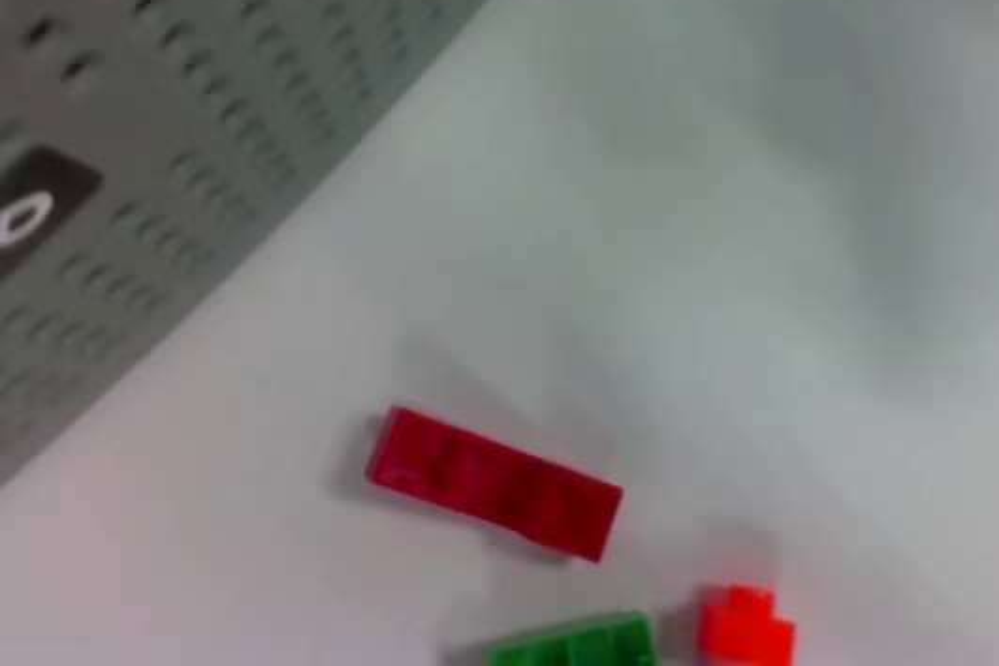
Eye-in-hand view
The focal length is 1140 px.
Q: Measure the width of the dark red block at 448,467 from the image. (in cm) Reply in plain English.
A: The estimated width of the dark red block at 448,467 is 1.5 centimetres.
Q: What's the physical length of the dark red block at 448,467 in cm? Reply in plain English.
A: At full length, the dark red block at 448,467 measures close to 4.9 centimetres.
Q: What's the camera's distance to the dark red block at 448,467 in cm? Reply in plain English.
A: The dark red block at 448,467 sits 22.9 centimetres from the camera.
